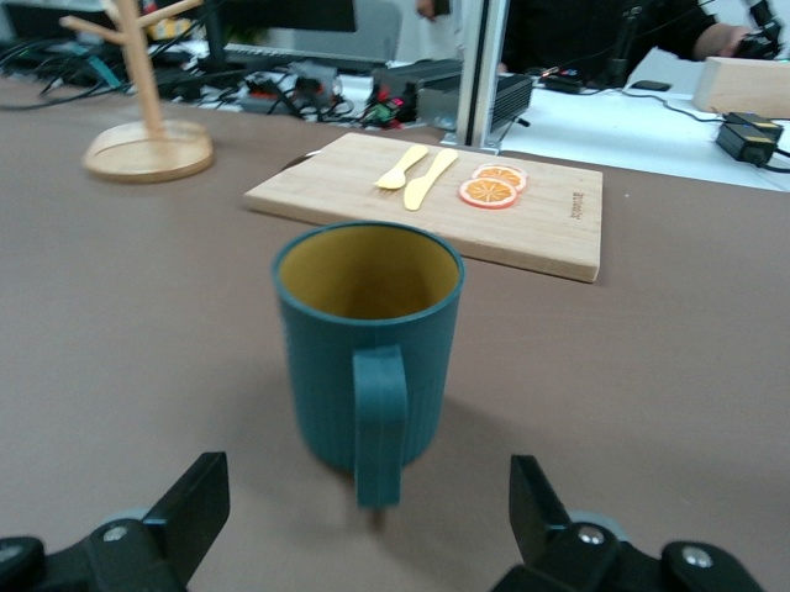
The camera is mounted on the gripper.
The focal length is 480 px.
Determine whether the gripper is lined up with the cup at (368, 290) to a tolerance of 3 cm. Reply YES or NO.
NO
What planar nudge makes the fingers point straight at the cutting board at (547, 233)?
14.1 cm to the right, 9.9 cm up
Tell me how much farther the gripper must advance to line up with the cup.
10.0 cm
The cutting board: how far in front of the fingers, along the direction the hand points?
26.7 cm
